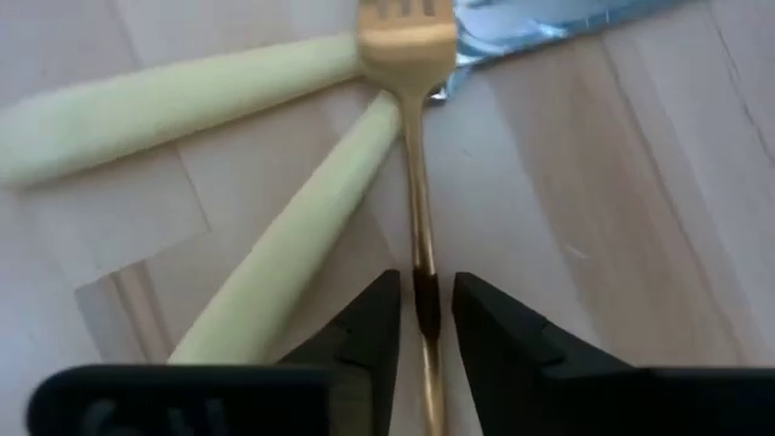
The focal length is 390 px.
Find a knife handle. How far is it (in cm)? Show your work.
Pixel: (70, 128)
Edge pixels: (165, 67), (183, 135)
Apparent span = √((183 - 165)² + (135 - 67)²) = 70 px
Physical span ≈ 1.6 cm
Depth = focal length × physical span / apparent span = 390 × 1.6 / 70 = 8.9 cm
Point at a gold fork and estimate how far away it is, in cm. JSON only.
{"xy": [407, 28], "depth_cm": 8.9}
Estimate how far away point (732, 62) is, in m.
0.099
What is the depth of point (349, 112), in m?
0.095
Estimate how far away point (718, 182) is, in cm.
10.0
